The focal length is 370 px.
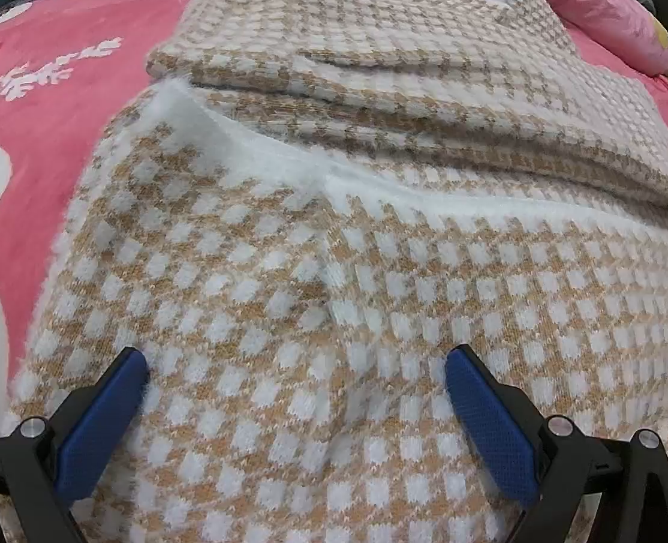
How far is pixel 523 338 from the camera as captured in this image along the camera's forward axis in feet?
0.368

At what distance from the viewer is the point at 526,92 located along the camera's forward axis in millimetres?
172

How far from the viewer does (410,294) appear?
119 millimetres

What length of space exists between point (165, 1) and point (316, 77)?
26.8 centimetres

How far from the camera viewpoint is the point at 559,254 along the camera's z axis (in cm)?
12.6

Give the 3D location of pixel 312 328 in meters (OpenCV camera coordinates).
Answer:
(-0.006, 0.017, 0.110)

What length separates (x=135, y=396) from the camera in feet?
0.292

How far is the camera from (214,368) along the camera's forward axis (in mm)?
100

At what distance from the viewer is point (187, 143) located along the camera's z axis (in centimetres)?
12.0

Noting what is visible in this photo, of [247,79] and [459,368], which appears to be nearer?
[459,368]

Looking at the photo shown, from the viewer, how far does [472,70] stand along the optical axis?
0.568ft

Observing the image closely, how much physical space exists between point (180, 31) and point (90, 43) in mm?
139

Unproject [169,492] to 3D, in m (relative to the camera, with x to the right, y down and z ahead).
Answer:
(-0.044, 0.064, 0.083)

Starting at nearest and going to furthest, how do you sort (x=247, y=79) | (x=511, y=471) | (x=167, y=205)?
(x=511, y=471) < (x=167, y=205) < (x=247, y=79)

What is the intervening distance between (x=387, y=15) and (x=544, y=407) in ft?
0.785

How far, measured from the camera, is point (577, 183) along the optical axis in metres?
0.166

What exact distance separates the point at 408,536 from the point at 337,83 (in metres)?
0.176

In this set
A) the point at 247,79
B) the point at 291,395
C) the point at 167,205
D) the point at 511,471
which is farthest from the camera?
the point at 247,79

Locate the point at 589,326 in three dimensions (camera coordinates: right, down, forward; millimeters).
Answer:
(95, 21, 112)

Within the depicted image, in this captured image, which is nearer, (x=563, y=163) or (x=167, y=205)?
(x=167, y=205)

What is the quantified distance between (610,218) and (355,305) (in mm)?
140

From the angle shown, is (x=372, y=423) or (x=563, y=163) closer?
(x=372, y=423)

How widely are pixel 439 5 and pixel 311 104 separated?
0.226m
